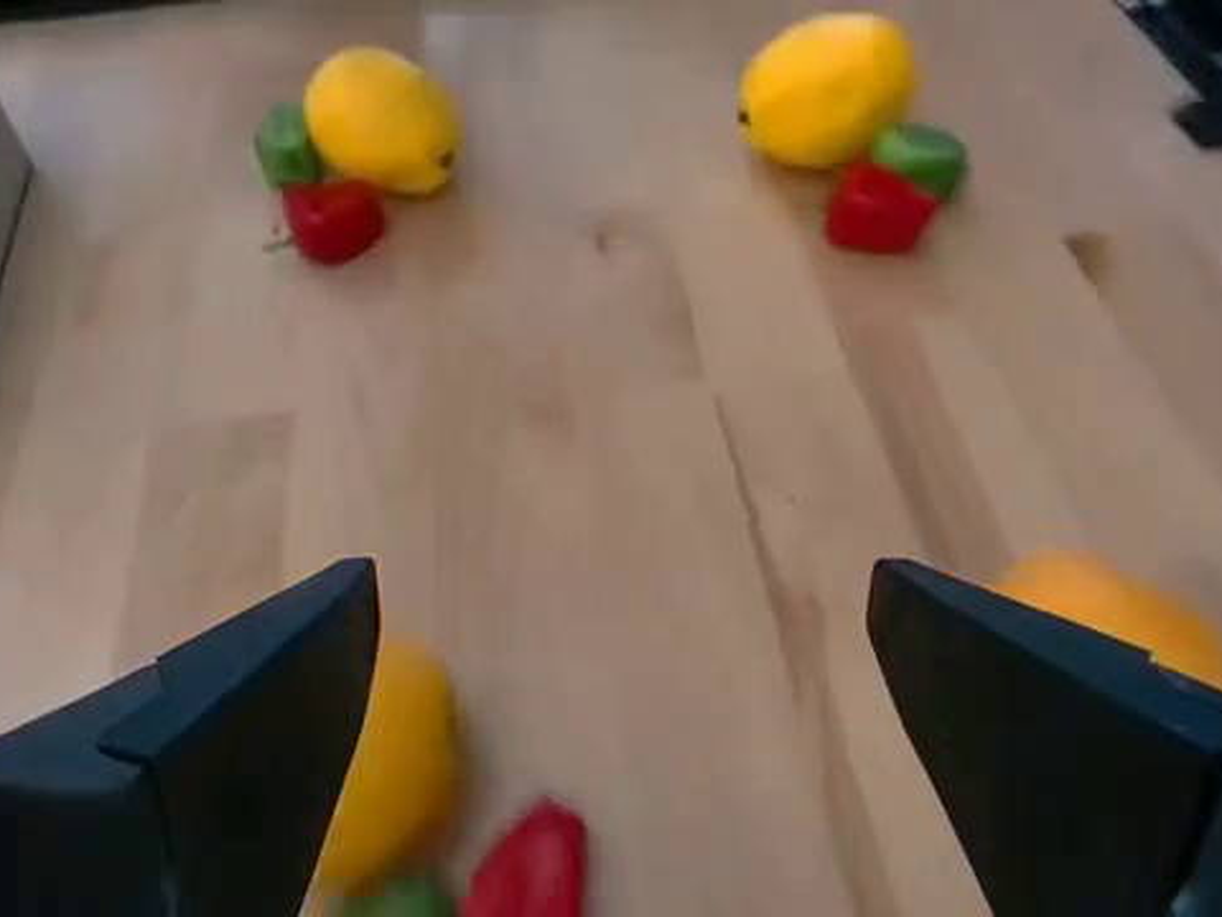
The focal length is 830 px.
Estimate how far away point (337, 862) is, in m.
0.171
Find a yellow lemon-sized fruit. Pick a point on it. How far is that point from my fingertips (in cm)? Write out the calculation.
Where the fingertips would meet: at (630, 612), depth ≈ 11.0 cm
Yellow lemon-sized fruit: at (380, 113), depth ≈ 30.8 cm
Ahead = object depth - fingertip depth = 30.8 - 11.0 = 19.8 cm
Right of the fingertips ≈ -7.5 cm
Down from the fingertips ≈ -15.2 cm
Straight-line distance = √(ahead² + right² + down²) = √(19.8² + (-7.5)² + (-15.2)²) = 26.1 cm
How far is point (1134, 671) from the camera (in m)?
0.073
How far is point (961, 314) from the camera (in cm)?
28.4
